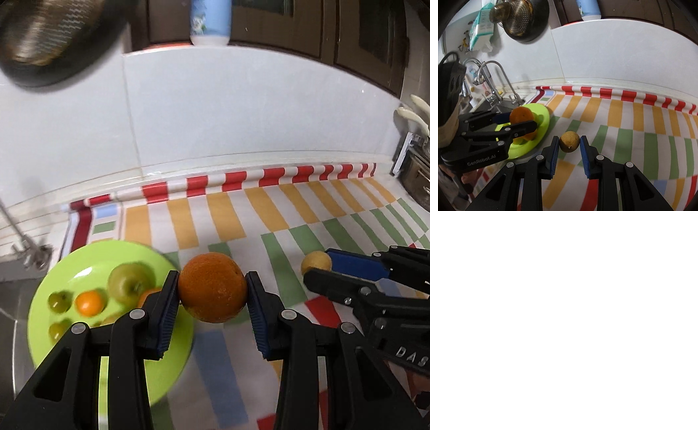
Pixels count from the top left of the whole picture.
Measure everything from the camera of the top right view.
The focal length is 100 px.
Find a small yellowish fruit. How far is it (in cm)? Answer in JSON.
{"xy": [569, 141], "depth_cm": 11.0}
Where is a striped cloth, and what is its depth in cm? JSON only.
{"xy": [633, 126], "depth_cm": 21.2}
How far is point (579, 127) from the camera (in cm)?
25.4
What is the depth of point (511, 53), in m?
0.363
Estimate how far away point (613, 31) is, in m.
0.178
